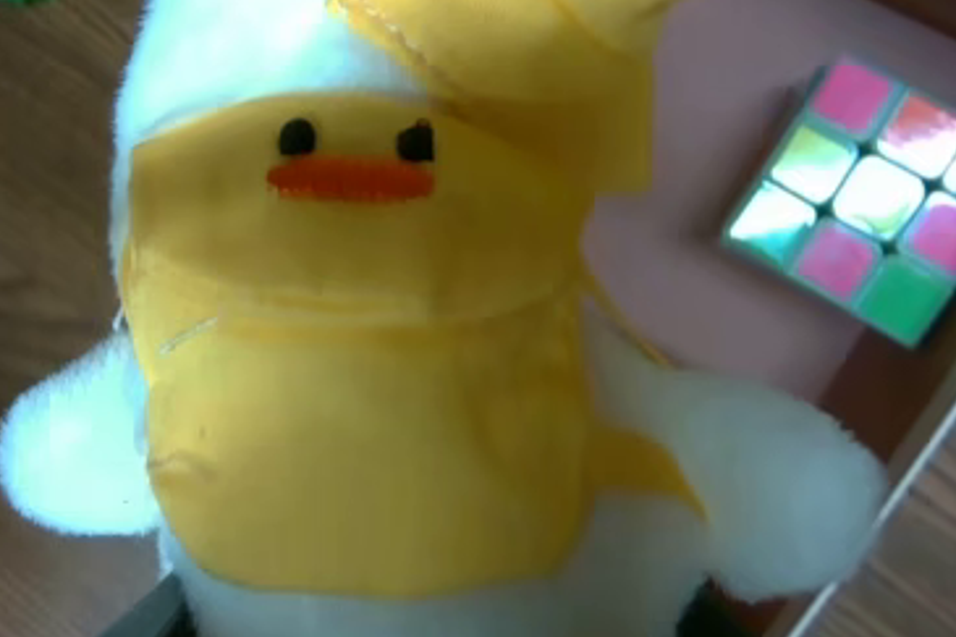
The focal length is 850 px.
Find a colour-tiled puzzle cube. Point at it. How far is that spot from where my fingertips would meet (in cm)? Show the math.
Where the fingertips would meet: pixel (417, 595), depth ≈ 9.5 cm
Colour-tiled puzzle cube: pixel (894, 182), depth ≈ 21.5 cm
Forward = object depth - fingertip depth = 21.5 - 9.5 = 12.0 cm
Right of the fingertips ≈ 12.1 cm
Down from the fingertips ≈ -6.0 cm
Distance = √(forward² + right² + down²) = √(12.0² + 12.1² + (-6.0)²) = 18.1 cm
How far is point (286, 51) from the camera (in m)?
0.08
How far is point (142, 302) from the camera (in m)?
0.08
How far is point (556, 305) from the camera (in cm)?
8.2
